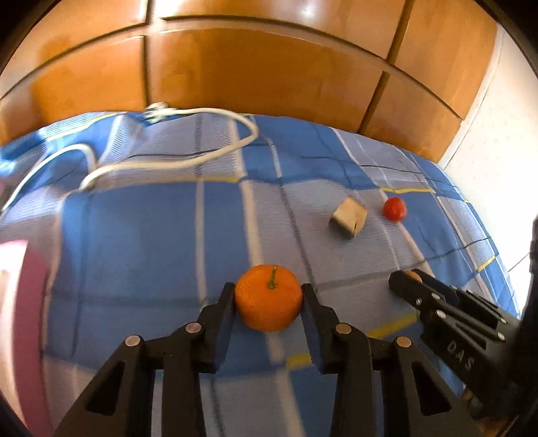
How wide is the orange, so I know how far to open the claw? Measure in inches.
1.4 inches.
Need depth of the orange from the camera. Measure in inches.
3.7 inches.
What's the straight distance from the blue checked bedspread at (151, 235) over to the orange at (266, 309)? Measure in inches.
3.7 inches.
